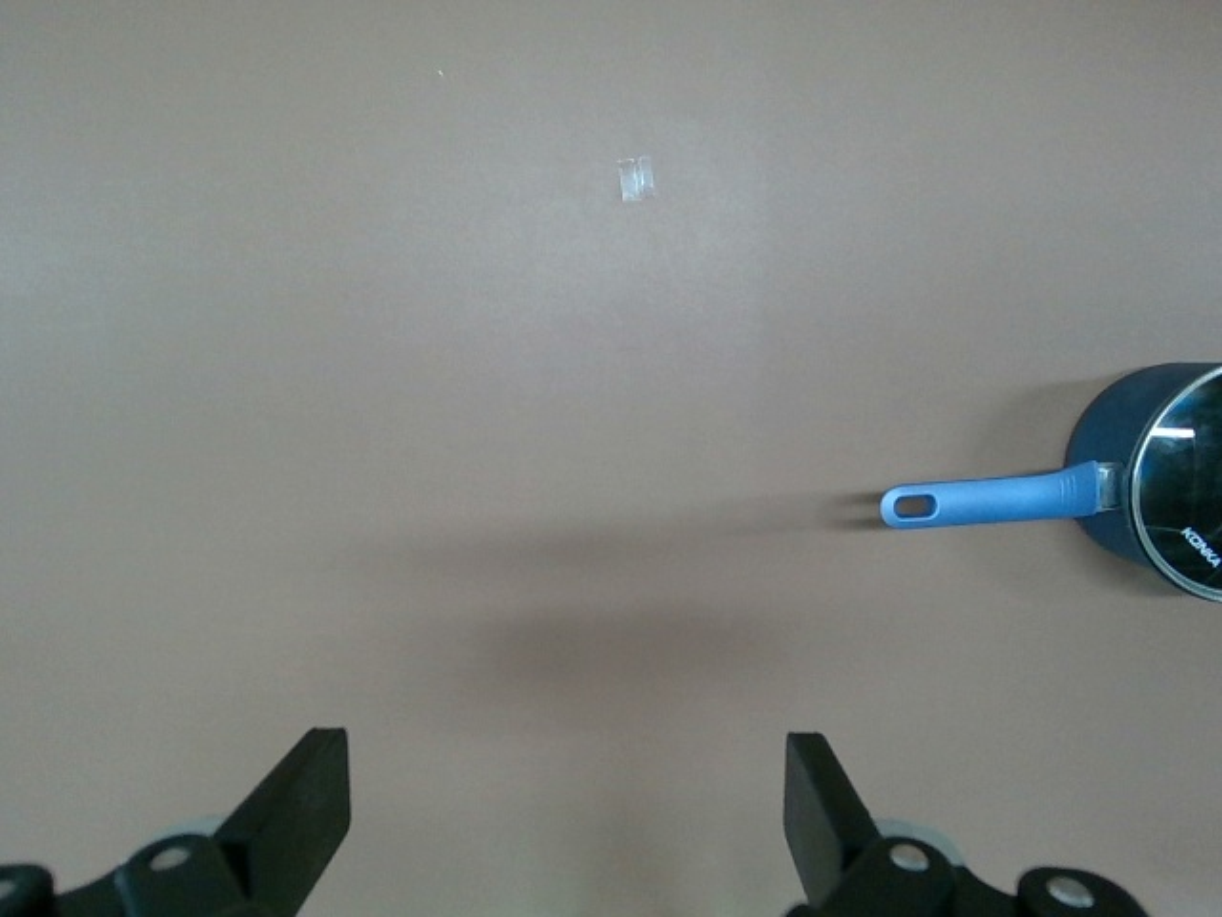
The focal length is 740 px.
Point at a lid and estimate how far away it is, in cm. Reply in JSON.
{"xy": [1177, 469], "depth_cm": 48.8}
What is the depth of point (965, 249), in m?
0.553
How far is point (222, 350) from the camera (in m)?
0.563
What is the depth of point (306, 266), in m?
0.554
